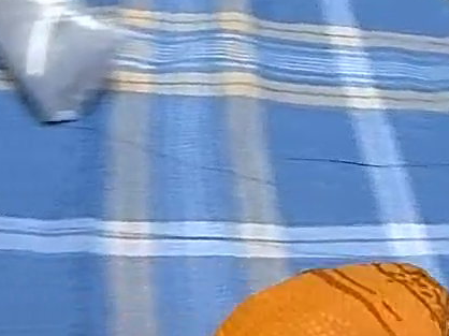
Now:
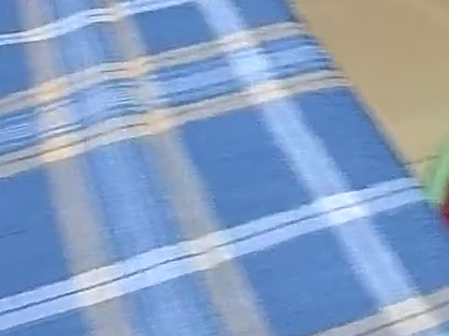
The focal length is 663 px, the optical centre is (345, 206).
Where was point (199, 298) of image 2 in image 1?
out of view
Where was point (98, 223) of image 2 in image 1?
out of view
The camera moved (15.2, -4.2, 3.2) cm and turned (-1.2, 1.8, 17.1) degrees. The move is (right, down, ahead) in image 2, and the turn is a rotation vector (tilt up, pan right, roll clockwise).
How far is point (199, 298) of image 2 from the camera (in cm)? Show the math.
In image 1: out of view, so can't triangulate
Depth: about 19.8 cm
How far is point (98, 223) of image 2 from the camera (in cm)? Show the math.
In image 1: out of view, so can't triangulate
Depth: about 21.3 cm
